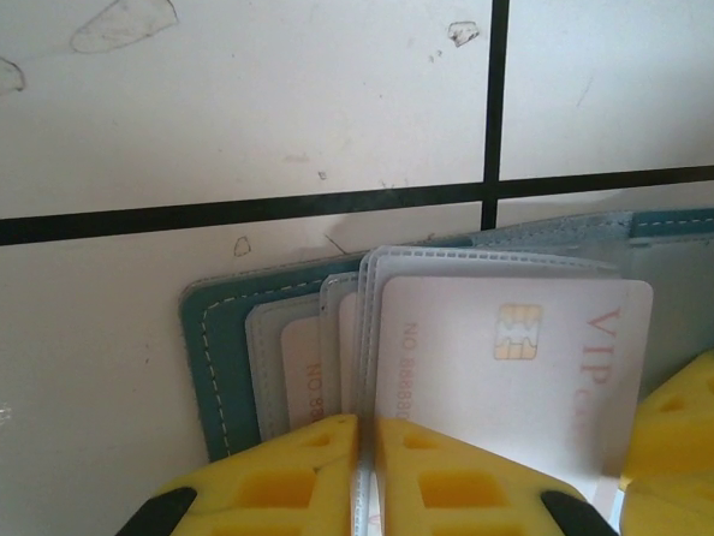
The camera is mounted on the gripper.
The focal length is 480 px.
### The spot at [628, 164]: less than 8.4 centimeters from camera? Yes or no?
no

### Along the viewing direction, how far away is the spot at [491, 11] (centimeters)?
approx. 8.8 centimeters

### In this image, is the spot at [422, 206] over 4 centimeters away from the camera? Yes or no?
yes

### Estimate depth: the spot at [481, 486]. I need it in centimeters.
approx. 6.9 centimeters

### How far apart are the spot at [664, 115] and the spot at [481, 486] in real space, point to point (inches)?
approx. 3.8 inches

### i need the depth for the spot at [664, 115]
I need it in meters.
approx. 0.111 meters

